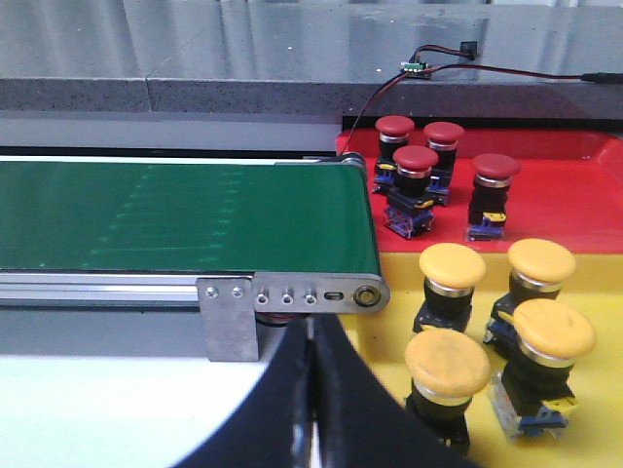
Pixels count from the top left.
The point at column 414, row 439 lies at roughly 6.6 cm from the camera.
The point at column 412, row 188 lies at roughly 42.0 cm from the camera.
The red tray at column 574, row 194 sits 50.7 cm from the camera.
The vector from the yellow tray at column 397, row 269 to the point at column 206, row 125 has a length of 31.8 cm.
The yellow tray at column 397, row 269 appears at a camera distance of 37.4 cm.
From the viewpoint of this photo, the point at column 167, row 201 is 35.9 cm away.
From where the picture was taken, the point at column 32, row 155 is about 60.3 cm away.
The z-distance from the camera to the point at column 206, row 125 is 57.7 cm.
